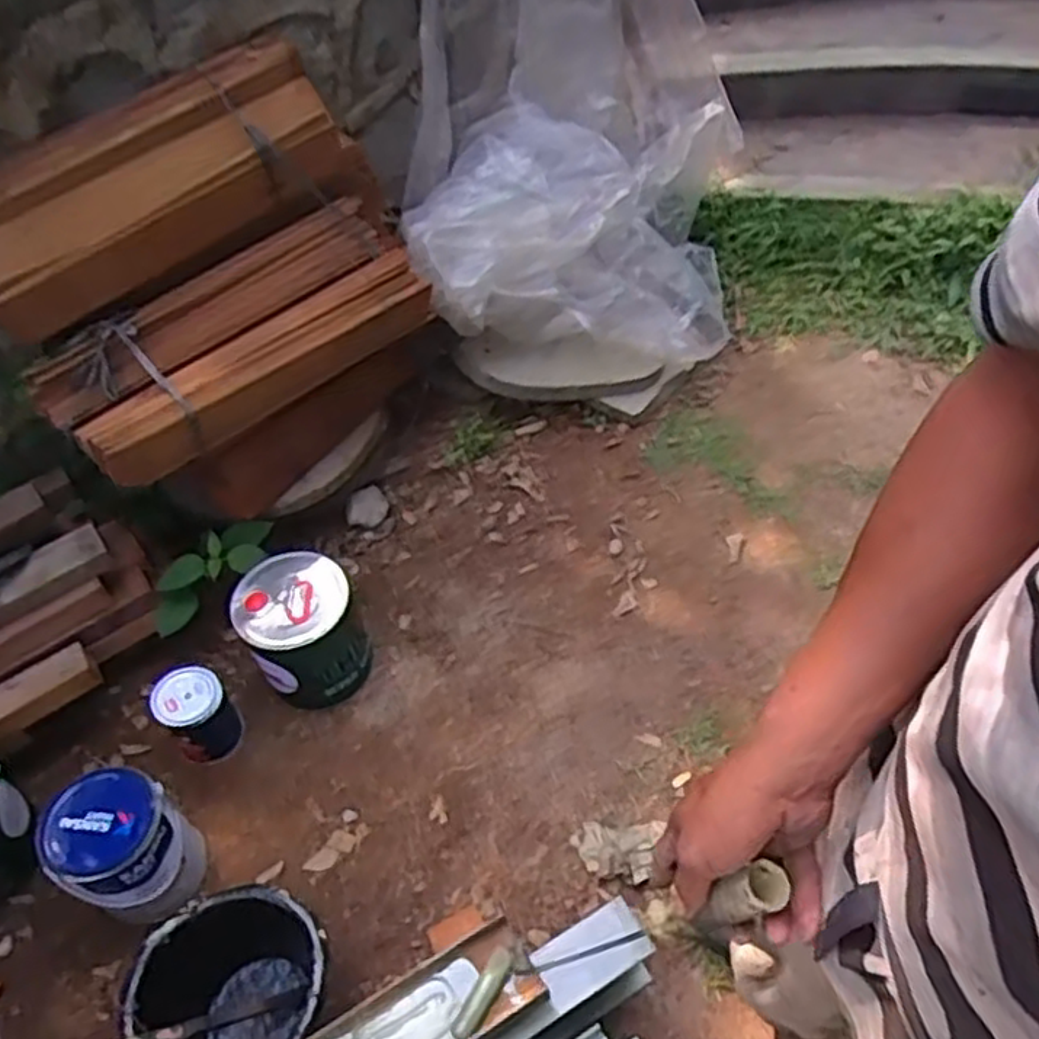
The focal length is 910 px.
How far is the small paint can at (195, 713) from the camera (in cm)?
145.6
